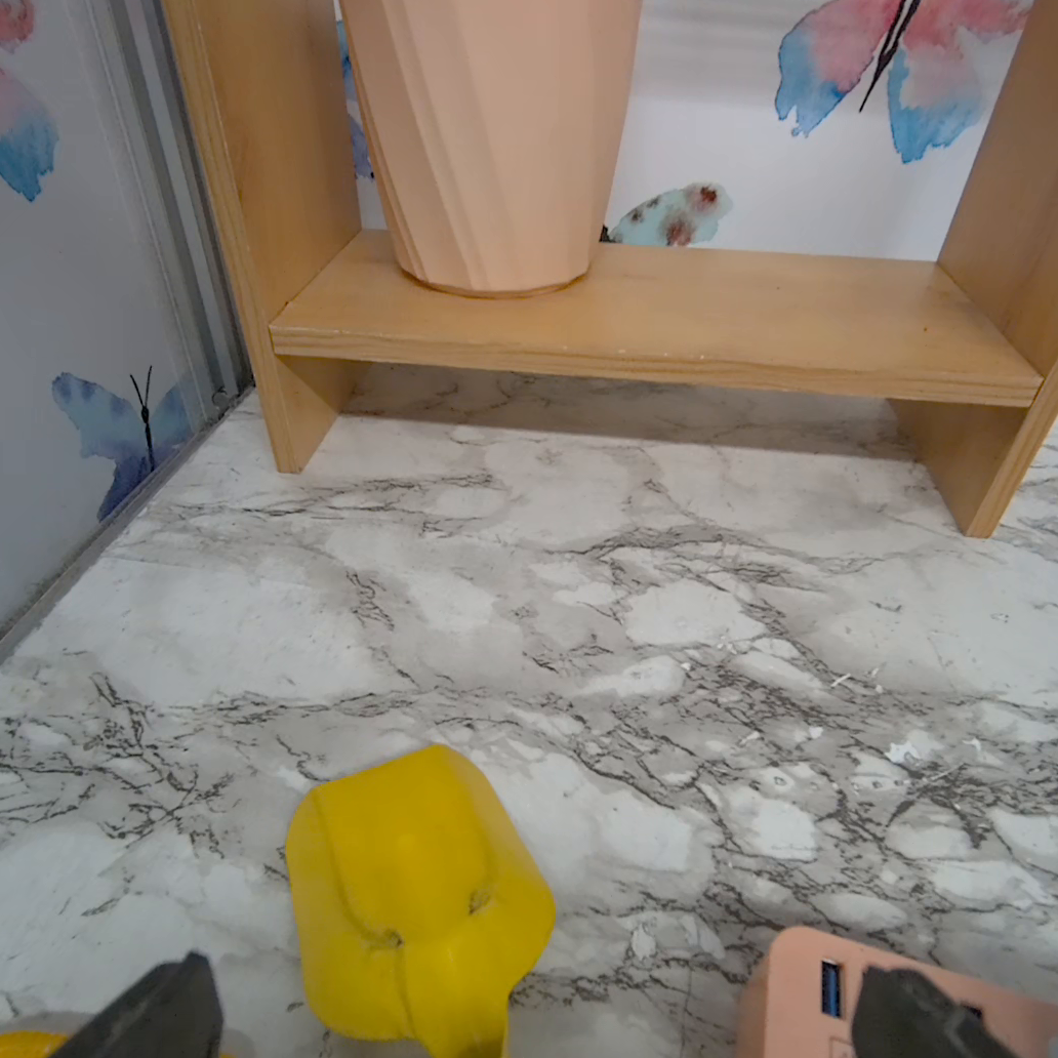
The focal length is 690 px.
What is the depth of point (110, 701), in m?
0.254
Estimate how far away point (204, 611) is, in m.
0.287
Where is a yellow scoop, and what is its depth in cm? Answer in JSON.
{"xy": [419, 898], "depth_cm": 17.8}
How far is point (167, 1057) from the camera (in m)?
0.087
